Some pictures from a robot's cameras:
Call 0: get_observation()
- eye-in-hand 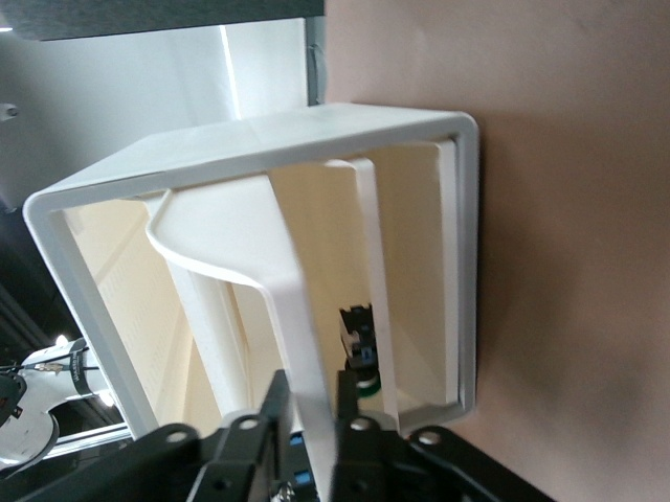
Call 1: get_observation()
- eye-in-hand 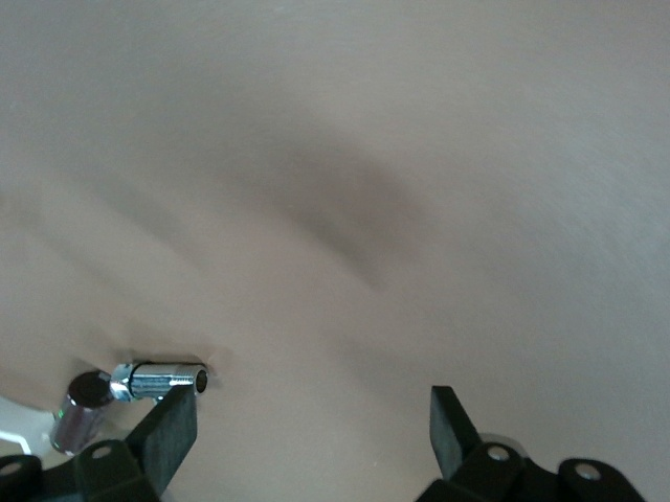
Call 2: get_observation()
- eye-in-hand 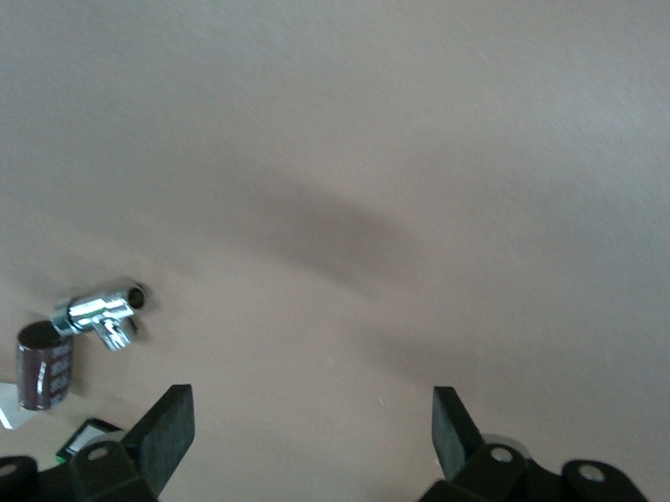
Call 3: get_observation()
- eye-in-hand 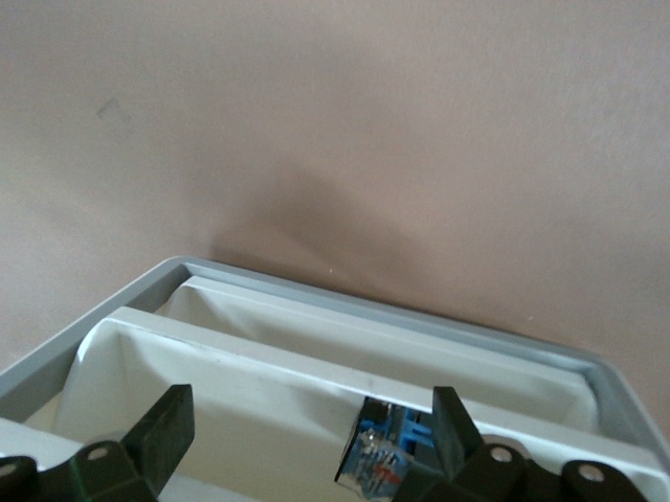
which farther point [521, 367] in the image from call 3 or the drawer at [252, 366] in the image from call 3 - point [521, 367] in the image from call 3
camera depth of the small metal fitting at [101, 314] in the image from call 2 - 25.1 cm
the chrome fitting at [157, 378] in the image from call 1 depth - 25.3 cm
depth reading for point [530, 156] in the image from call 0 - 24.6 cm
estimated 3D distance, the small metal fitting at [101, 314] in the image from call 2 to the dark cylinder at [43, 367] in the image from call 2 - 6.6 cm
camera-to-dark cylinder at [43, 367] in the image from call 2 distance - 27.1 cm
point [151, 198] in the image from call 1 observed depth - 21.9 cm
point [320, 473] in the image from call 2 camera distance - 29.4 cm
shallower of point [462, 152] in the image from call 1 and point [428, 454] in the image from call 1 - point [462, 152] in the image from call 1
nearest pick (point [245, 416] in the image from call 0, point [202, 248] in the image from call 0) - point [245, 416] in the image from call 0
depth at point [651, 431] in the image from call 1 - 21.9 cm
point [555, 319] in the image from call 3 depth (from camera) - 23.7 cm
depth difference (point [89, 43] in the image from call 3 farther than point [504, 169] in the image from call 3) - 3.2 cm
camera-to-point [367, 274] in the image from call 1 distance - 21.3 cm
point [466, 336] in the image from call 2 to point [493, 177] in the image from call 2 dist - 9.0 cm
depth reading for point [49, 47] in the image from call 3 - 25.3 cm
